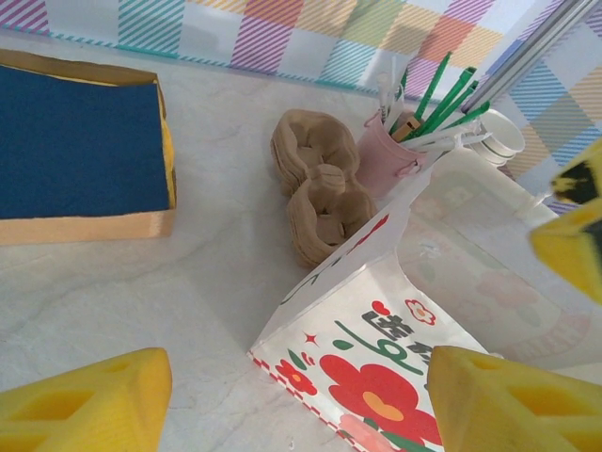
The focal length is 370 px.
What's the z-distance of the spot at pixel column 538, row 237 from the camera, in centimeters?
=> Around 16.1 cm.
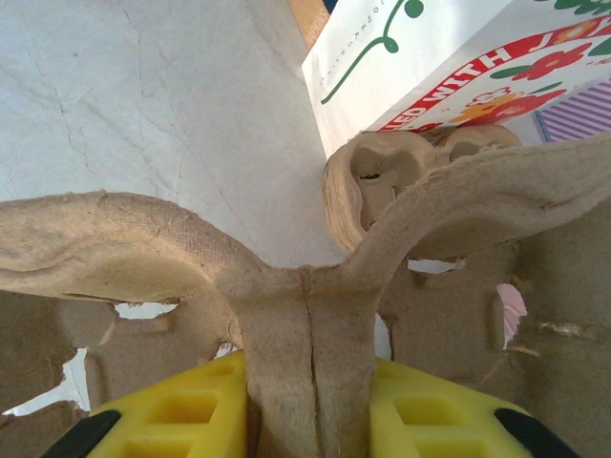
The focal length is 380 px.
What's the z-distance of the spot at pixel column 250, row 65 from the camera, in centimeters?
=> Around 38.4 cm.
